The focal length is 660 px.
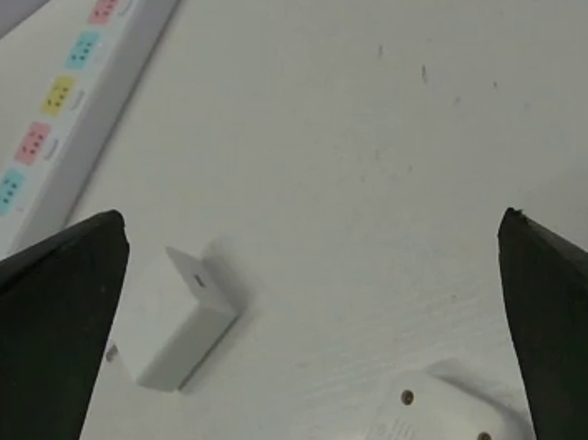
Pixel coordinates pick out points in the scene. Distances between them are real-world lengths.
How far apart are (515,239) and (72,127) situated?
41.0 cm

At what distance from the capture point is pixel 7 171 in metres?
0.50

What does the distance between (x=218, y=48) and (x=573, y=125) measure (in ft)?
0.84

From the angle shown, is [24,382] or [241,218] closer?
[24,382]

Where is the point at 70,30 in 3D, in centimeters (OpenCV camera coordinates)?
(-20.5, -17.5, 59.7)

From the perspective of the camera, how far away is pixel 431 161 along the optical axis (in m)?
0.31

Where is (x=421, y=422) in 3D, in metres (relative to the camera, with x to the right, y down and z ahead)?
(0.049, 0.077, 0.256)

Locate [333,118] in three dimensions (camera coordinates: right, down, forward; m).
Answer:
(0.022, -0.057, 0.359)

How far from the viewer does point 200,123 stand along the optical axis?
0.43 m

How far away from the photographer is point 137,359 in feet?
1.15

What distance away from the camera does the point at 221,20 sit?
0.46 metres

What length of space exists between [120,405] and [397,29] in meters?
0.26

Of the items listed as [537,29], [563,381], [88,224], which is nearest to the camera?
[563,381]

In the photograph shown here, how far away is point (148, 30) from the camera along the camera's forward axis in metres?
0.50

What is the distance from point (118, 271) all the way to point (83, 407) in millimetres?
31

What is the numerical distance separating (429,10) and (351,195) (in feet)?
0.36

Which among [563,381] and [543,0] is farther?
[543,0]

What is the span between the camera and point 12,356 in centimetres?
10.5

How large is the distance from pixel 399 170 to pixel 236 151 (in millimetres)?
117

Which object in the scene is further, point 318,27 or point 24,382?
point 318,27

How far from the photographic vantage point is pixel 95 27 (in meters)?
0.50

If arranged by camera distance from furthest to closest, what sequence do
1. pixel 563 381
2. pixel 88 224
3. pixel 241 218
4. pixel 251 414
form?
pixel 241 218 > pixel 251 414 > pixel 88 224 > pixel 563 381

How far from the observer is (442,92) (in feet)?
1.05
